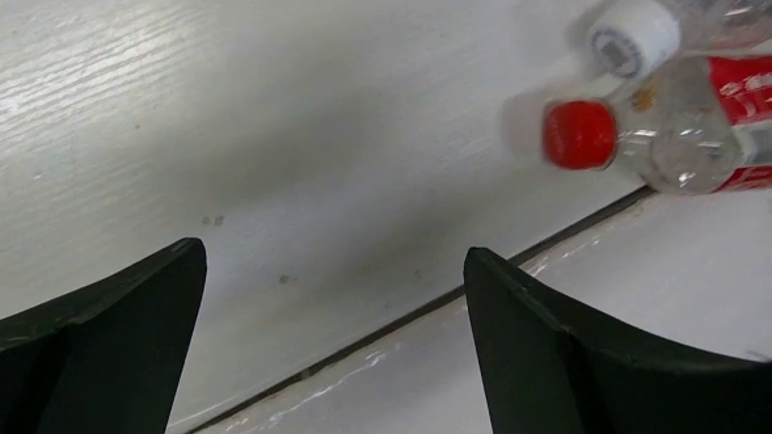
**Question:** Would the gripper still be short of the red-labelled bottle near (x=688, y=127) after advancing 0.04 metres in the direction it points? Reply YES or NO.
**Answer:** YES

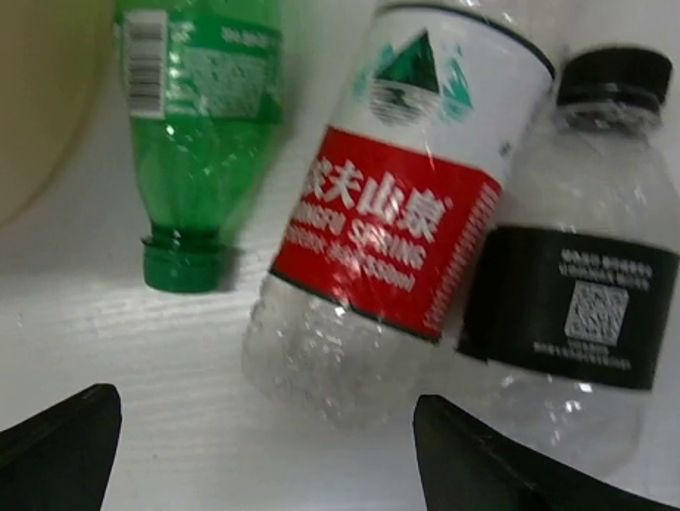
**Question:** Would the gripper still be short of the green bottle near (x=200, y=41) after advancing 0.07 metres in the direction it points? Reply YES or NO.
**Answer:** YES

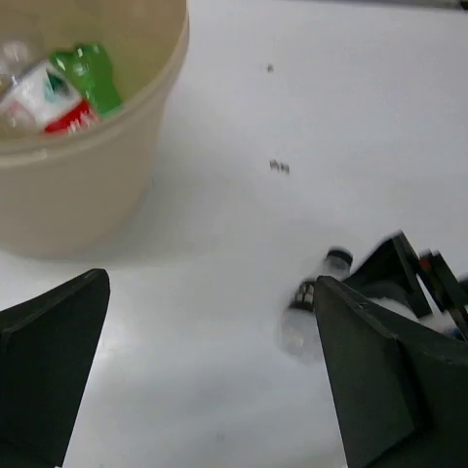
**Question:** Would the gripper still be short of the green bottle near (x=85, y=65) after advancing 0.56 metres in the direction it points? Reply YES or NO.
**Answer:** NO

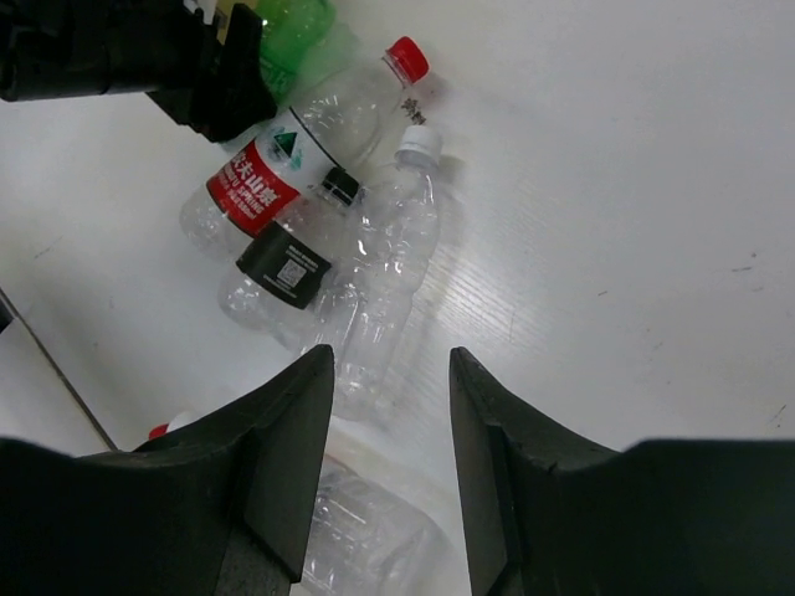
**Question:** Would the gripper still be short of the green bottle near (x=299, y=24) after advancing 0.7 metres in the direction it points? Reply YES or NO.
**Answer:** NO

